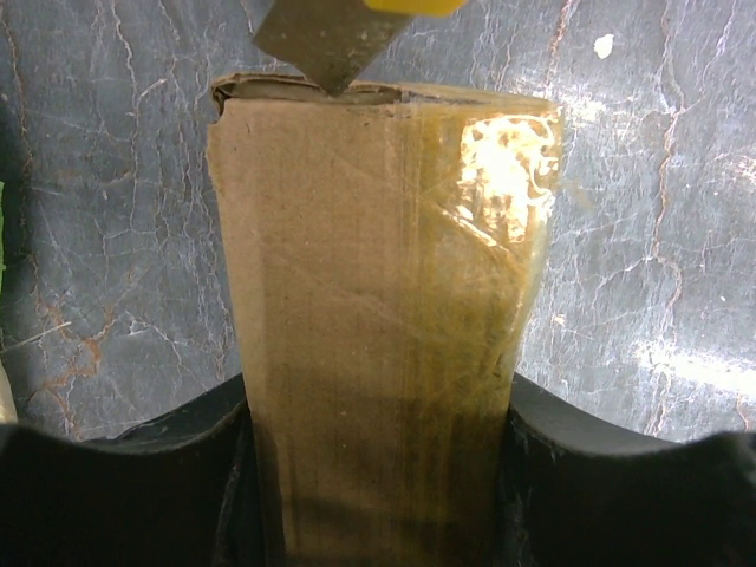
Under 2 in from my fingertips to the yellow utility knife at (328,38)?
no
